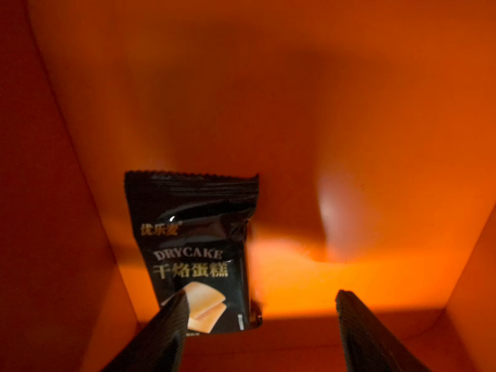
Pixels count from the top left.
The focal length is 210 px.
Tell me whether the shallow bright-orange plastic storage box at (16, 192) sits left of the fingers.
Yes

how much up/down does the arm need to go, in the gripper's frame, to face the black sealed cookie packet at (193, 245) straight on
Measure in centimeters. A rough figure will do.
3 cm up

Looking at the gripper, is the black sealed cookie packet at (193, 245) off to its left or its right?
Left

Estimate how far from the lens the shallow bright-orange plastic storage box at (16, 192) is. Measure in centimeters. A rough figure will do.
About 6 cm

